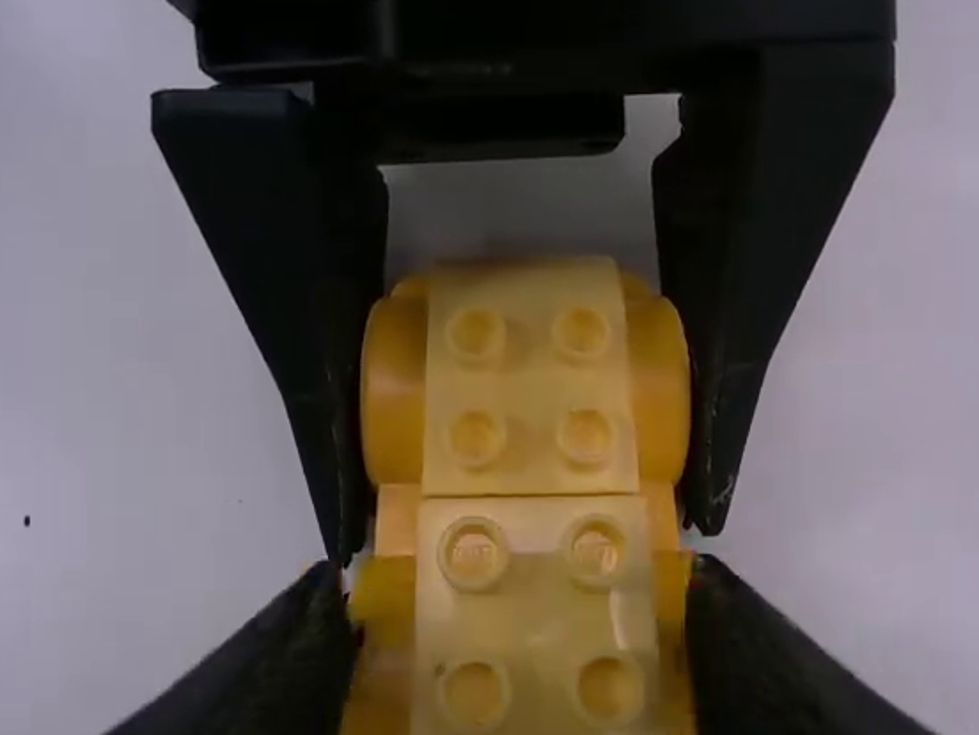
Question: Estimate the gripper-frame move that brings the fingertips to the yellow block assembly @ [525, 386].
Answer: 1mm to the right, 23mm up, 19mm forward

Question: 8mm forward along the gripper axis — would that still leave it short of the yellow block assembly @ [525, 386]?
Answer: yes

